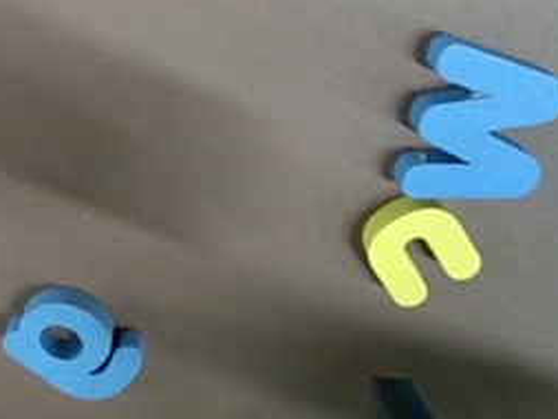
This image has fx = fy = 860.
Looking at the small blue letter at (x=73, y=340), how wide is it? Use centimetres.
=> Close to 3.4 cm.
